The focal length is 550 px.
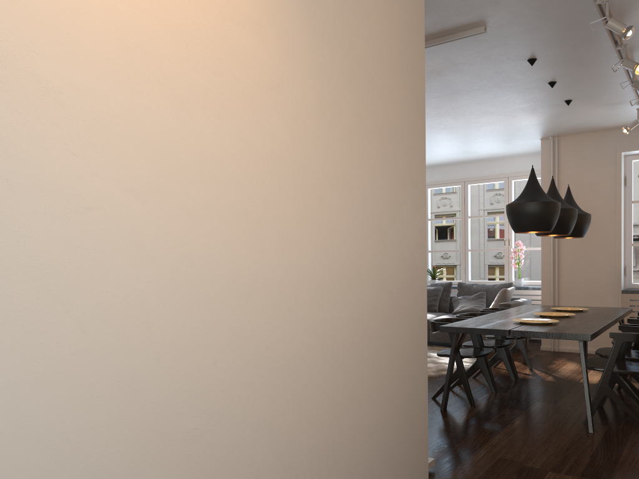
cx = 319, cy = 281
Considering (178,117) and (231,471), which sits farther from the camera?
(231,471)

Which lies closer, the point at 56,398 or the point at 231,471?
the point at 56,398

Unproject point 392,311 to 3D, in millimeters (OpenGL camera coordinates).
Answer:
(326, -137, -2471)

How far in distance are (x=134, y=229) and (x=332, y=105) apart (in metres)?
1.02

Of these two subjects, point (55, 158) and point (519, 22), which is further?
point (519, 22)

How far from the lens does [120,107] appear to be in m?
1.32

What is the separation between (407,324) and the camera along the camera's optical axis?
102 inches

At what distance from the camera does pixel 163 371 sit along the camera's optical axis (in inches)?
56.5

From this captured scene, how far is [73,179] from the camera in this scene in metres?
1.23

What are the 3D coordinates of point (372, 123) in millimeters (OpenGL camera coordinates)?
(224, 661, -2319)

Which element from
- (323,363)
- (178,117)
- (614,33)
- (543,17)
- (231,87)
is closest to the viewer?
(178,117)

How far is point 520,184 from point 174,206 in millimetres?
63812

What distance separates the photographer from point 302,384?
1925 millimetres

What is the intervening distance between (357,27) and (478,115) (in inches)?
167

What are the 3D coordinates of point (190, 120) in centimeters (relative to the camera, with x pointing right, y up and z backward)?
(-35, 44, -150)

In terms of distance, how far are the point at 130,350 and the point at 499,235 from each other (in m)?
63.9

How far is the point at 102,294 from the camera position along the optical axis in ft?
4.23

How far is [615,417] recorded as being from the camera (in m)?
4.13

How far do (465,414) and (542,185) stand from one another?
13.7 ft

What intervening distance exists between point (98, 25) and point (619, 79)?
16.4 ft

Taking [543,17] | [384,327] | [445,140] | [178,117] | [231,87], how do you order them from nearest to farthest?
[178,117], [231,87], [384,327], [543,17], [445,140]

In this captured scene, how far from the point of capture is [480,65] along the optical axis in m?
4.52

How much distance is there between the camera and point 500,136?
23.3 ft
